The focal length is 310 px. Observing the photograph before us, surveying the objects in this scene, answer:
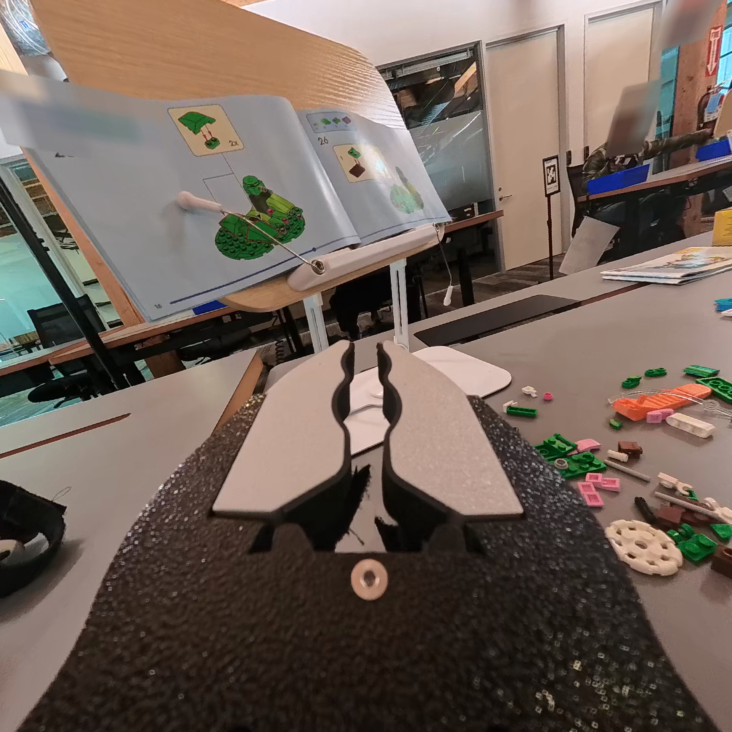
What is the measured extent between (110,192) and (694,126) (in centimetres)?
416.8

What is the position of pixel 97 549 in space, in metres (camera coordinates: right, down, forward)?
(-0.163, 0.111, 0.186)

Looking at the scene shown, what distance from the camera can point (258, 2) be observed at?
9.014 ft

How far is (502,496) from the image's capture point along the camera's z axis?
0.07m

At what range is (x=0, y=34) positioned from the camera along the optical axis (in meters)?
1.75

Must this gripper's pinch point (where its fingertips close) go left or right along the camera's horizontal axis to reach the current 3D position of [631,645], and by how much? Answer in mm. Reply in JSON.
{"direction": "right", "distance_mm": 40}

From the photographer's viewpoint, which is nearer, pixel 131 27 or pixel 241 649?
pixel 241 649

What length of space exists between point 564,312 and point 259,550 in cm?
52.8

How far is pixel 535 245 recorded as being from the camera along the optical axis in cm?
413.6

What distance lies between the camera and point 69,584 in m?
0.17

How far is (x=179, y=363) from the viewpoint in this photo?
251.0 cm

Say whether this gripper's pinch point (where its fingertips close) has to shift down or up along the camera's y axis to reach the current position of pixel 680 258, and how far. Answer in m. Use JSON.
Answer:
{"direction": "up", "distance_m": 0.180}

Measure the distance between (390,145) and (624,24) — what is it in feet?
17.95

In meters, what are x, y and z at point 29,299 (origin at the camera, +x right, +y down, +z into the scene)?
(-3.705, -0.728, 3.382)

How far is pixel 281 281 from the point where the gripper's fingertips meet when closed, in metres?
0.12

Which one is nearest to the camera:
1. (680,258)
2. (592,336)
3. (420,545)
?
(420,545)

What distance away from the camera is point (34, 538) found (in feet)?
0.66

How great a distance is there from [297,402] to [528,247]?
4872mm

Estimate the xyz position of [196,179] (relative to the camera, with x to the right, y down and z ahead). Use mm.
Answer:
(-110, -121, 199)

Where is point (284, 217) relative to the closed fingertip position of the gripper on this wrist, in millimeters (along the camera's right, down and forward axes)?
(-61, -102, 86)

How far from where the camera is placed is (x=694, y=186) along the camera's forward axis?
189.6 centimetres

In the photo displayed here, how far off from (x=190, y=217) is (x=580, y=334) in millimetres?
431

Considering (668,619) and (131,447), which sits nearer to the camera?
(668,619)

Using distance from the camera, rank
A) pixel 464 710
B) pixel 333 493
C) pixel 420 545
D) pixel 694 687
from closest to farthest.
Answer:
pixel 464 710 < pixel 333 493 < pixel 694 687 < pixel 420 545

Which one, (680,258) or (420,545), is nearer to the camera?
(420,545)

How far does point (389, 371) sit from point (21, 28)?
3606 mm

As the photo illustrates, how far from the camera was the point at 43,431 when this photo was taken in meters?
0.44
